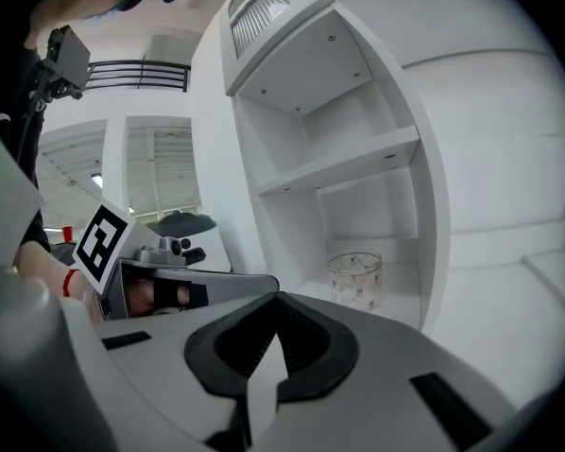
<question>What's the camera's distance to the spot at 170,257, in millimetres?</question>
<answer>The camera is 122 mm from the spot at 170,257.</answer>
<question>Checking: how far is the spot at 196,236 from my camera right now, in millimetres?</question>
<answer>It's 691 mm away.</answer>
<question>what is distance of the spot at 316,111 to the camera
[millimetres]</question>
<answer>Estimated at 362 mm.</answer>
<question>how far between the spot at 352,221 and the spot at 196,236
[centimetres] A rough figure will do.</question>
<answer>Around 74 cm, point to point.</answer>
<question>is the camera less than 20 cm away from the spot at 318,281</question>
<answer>No</answer>
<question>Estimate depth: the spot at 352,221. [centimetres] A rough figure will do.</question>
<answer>Roughly 40 cm.</answer>
